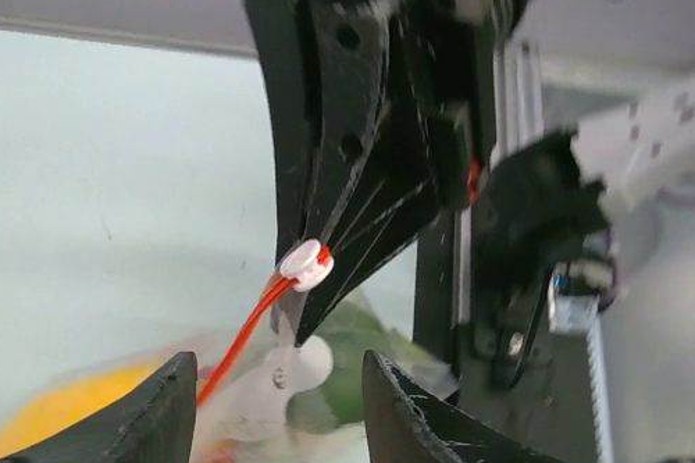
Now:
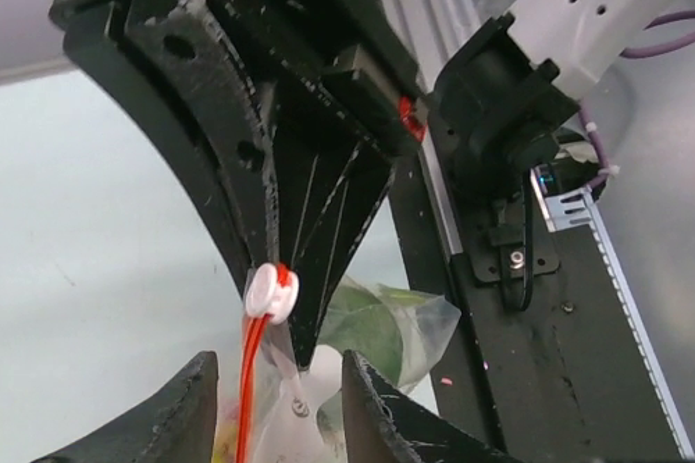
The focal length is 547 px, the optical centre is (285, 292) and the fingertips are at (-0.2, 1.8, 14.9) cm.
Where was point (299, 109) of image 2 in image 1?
[396, 133]
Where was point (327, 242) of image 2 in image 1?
[363, 248]
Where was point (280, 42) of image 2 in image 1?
[416, 71]
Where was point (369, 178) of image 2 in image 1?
[415, 215]
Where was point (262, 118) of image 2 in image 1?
[376, 123]
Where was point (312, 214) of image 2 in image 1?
[363, 220]
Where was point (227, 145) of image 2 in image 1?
[336, 131]
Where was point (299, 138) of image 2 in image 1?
[380, 156]
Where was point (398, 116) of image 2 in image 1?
[466, 174]
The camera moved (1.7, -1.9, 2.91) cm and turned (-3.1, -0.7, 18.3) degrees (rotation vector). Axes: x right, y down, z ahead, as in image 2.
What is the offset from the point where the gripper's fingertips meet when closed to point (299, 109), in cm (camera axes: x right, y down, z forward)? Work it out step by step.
Match in image 1: (396, 133)
Lens distortion: small
With the camera's turn undone = (396, 133) rotated by (3.1, 0.7, -18.3) degrees = (344, 72)
Parallax in x = 344 - 299 = 45 px
Pixels from centre = 344 - 285 = 59 px
Depth = (focal length · move right - pixels from centre · move ahead) / parallax = (547 · 1.7 - 59 · 2.91) / 45 = (929.9 - 171.69) / 45 = 758.21 / 45 = 16.8 cm
Right of the camera = (x - centre x) · depth / focal length = (299 - 285) · 16.8 / 547 = 0.4 cm
Down from the camera = (y - centre y) · depth / focal length = (109 - 292) · 16.8 / 547 = -5.6 cm
From the fingertips = (right, down, depth) - fingertips = (0.4, -5.6, 16.8) - (-0.2, 1.8, 14.9) = (0.6, -7.4, 1.9) cm
Would closing now pinch that exact spot? no
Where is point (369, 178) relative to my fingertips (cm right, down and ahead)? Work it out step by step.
Match in image 1: (415, 215)
Lens distortion: small
With the camera's turn undone = (415, 215) rotated by (3.1, 0.7, -18.3) degrees = (388, 146)
Parallax in y = 146 - 178 = -32 px
Pixels from centre = 146 - 292 = -146 px
Depth = (focal length · move down - pixels from centre · move ahead) / parallax = (547 · (-1.9) - (-146) · 2.91) / (-32) = (-1039.3 - (-424.86)) / (-32) = -614.44 / (-32) = 19.2 cm
Right of the camera = (x - centre x) · depth / focal length = (369 - 285) · 19.2 / 547 = 2.9 cm
Down from the camera = (y - centre y) · depth / focal length = (178 - 292) · 19.2 / 547 = -4.0 cm
From the fingertips = (right, down, depth) - fingertips = (2.9, -4.0, 19.2) - (-0.2, 1.8, 14.9) = (3.1, -5.8, 4.3) cm
Would closing now pinch that exact spot? no
